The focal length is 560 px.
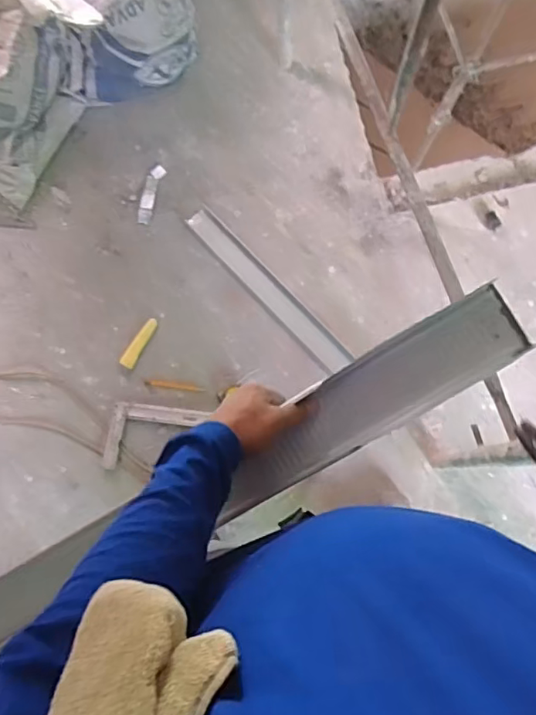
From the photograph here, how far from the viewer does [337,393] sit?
0.588 m

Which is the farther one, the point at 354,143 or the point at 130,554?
the point at 354,143

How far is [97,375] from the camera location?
1.327 meters

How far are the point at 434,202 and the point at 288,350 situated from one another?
55.8 centimetres

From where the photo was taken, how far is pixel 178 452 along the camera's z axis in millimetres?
489

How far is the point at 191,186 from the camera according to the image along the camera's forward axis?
1.443 m

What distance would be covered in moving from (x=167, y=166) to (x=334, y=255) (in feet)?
1.630

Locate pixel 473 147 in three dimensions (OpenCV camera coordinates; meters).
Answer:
(0.935, -0.956, 2.553)

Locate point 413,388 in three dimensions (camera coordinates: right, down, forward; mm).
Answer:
(154, 33, 594)

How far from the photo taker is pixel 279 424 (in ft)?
1.759

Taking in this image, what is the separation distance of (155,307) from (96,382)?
228 millimetres

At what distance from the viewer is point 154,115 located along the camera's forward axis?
1.469 meters

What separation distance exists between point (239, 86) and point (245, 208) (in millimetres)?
343

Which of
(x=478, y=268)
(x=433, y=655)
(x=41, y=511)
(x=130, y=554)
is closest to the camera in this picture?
(x=433, y=655)

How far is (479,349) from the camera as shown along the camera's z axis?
565 millimetres

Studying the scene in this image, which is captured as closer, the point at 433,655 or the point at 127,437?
the point at 433,655

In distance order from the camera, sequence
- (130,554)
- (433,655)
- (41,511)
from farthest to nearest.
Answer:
(41,511)
(130,554)
(433,655)

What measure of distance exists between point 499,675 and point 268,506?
1.068 m

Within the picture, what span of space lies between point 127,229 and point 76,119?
339mm

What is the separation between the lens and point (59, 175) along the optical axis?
146.6 centimetres

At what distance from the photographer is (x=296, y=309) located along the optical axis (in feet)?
4.453

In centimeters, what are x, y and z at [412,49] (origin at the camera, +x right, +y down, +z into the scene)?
(20.4, -43.7, 79.3)

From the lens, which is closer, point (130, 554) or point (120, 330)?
point (130, 554)
